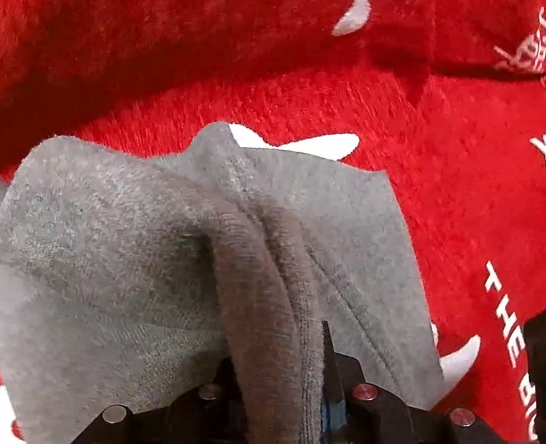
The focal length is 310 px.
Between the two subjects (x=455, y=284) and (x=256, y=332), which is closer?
(x=256, y=332)

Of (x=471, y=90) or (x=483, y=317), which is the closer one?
(x=483, y=317)

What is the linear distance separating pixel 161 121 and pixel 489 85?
0.41 metres

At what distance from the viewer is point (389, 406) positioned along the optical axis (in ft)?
0.24

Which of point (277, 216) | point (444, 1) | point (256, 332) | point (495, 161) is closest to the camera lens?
point (256, 332)

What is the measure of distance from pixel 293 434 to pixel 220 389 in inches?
1.05

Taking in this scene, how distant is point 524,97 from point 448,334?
39.8 cm

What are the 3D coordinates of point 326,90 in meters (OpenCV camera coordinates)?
(0.046, -0.117, 0.262)

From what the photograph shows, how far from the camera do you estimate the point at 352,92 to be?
10.71 inches

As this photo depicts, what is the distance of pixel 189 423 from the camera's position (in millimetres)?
70

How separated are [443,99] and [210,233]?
1.106 ft

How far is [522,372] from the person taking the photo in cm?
23.0

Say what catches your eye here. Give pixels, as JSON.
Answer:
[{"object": "small grey knitted garment", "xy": [127, 259]}]

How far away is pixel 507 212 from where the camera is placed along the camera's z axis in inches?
10.91

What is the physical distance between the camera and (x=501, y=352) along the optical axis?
232 mm

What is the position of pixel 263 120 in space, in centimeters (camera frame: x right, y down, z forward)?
(-0.8, -8.1, 24.3)

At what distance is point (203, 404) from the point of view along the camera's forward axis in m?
0.08

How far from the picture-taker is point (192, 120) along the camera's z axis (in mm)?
225
